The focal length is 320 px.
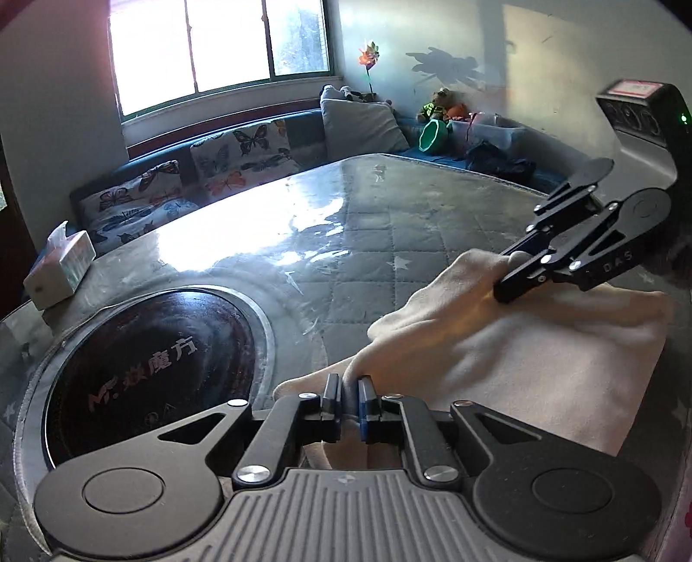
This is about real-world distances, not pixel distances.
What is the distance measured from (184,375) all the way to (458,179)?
20.01 inches

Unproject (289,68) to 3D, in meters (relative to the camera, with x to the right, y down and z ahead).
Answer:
(-0.550, -2.219, 2.388)

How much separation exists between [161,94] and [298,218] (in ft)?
8.394

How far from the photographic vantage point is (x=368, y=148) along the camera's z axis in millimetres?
2031

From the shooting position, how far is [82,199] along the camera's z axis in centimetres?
123.5

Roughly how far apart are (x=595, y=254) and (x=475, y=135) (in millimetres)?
1930

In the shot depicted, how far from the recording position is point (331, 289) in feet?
0.921

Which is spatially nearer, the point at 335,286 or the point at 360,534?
the point at 360,534

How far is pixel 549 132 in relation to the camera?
4.927 feet

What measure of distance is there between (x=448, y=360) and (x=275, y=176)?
182.6 cm

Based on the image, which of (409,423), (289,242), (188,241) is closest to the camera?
(409,423)

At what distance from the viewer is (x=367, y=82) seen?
2.412 metres

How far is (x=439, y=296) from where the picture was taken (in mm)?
198

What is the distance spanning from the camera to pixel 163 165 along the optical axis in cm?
143.1

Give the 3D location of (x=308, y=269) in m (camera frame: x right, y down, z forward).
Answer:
(-0.039, -0.034, 0.311)

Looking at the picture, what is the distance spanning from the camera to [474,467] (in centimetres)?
7.0

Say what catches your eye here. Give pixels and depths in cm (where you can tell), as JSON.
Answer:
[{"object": "quilted grey table", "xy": [389, 242], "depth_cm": 33.9}, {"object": "round dark hotplate", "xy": [147, 372], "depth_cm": 22.0}, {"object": "cream folded cloth", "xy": [510, 355], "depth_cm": 17.3}, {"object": "tissue box", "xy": [61, 268]}]

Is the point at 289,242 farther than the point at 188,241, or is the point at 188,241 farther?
the point at 188,241
